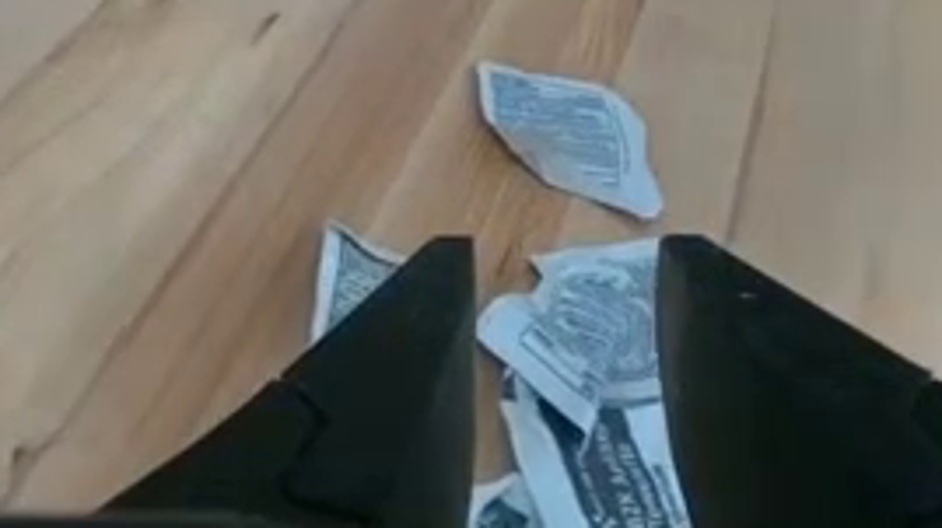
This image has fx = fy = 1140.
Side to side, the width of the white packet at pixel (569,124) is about 4.9 centimeters.
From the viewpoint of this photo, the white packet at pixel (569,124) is 31.3 centimeters away.
